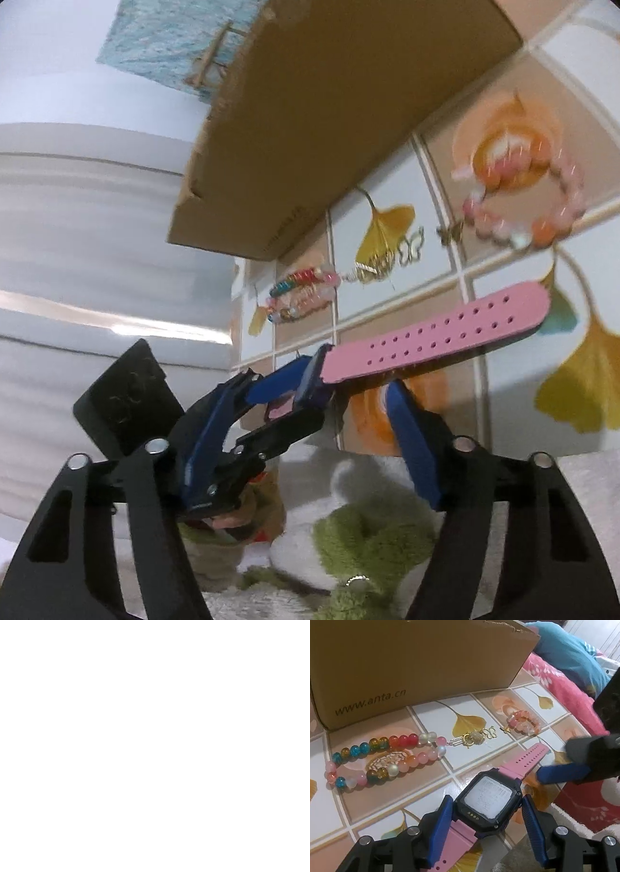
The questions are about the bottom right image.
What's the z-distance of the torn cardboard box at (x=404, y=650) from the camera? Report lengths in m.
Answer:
~0.122 m
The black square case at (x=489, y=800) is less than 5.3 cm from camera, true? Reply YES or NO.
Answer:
NO
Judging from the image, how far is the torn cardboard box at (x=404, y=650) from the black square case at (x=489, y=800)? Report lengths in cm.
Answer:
~13.9 cm
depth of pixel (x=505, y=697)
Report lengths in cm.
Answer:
~26.7 cm
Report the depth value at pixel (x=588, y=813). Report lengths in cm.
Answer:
~36.3 cm
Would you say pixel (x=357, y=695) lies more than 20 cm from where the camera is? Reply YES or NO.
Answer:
NO
